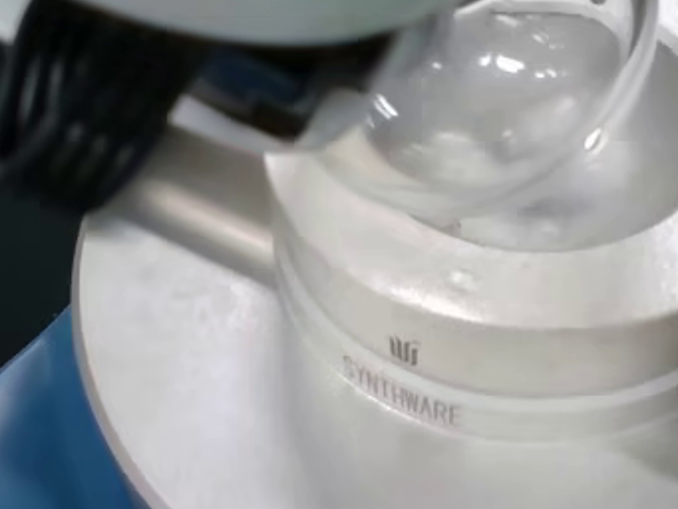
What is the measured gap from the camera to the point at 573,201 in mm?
186

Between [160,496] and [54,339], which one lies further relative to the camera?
[54,339]

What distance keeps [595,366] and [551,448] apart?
0.057 ft

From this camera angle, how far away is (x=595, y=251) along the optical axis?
158mm

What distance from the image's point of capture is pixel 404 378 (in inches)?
6.64

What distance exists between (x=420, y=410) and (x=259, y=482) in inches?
0.97

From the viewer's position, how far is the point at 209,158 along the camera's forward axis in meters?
0.208

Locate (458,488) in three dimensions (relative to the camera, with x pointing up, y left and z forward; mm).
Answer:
(-32, -16, 168)

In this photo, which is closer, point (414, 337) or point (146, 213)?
point (414, 337)

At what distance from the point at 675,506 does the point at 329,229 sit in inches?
2.32

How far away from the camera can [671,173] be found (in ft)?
0.581

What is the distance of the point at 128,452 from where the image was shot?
0.566 feet

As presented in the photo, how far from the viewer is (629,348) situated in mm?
156

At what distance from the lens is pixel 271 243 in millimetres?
195

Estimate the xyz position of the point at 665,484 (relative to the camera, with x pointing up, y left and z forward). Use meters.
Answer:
(-0.031, -0.044, 0.167)

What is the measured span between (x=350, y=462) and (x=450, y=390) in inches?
0.70

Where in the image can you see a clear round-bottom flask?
[511, 86]

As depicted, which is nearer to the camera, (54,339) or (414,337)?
(414,337)
